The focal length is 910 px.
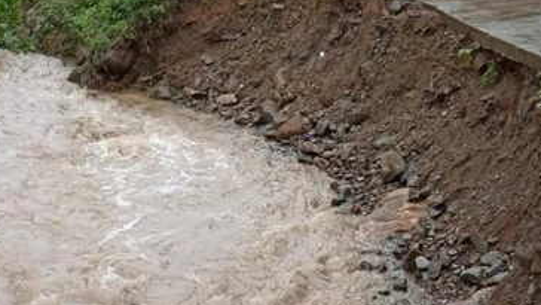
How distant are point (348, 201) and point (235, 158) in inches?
74.3

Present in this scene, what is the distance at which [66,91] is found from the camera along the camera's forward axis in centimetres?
1285

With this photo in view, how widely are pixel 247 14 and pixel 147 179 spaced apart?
400 cm

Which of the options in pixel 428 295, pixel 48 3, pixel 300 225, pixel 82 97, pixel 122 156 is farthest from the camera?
pixel 48 3

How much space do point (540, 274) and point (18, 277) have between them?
13.2 feet

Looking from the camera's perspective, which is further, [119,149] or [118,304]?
[119,149]

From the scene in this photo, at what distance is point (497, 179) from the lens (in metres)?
7.58

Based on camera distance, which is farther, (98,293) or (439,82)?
(439,82)

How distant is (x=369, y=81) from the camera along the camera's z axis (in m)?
10.6

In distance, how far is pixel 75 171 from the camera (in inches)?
387

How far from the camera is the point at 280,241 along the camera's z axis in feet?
26.1

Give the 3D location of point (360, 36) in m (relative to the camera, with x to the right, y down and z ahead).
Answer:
(1.10, -1.41, 11.15)

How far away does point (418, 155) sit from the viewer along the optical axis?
8.94 metres

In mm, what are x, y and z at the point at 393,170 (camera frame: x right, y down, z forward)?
(1200, 173, 8870)

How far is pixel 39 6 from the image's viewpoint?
16019 millimetres

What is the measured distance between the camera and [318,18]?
1196 centimetres

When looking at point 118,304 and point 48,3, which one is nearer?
point 118,304

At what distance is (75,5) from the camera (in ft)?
49.3

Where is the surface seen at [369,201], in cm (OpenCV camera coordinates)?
(95, 47, 873)

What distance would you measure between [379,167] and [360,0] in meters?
3.15

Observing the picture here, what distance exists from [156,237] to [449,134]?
116 inches

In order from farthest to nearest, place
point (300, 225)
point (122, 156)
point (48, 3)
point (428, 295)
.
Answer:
point (48, 3), point (122, 156), point (300, 225), point (428, 295)

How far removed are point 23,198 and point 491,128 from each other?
4512mm
